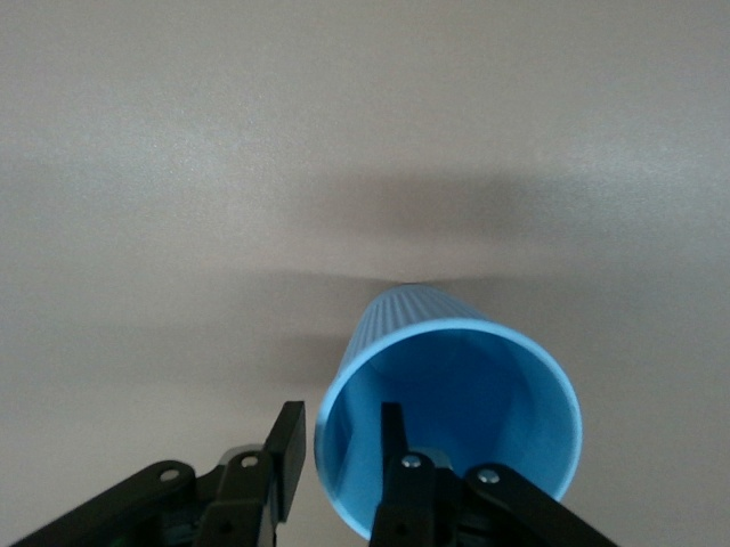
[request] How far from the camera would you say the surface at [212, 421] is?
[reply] 24.2 cm
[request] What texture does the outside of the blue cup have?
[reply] It has narrow ridges running lengthwise along its side.
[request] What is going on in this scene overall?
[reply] A black gripper is reaching toward a blue cup on a plain greyish surface, with part of the gripper over the cup's open mouth. The surface around the cup is otherwise bare, apart from soft shadows and reflections.
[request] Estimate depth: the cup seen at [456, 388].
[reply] 21.0 cm
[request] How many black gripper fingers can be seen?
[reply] Two
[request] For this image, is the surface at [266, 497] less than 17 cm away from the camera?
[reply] Yes
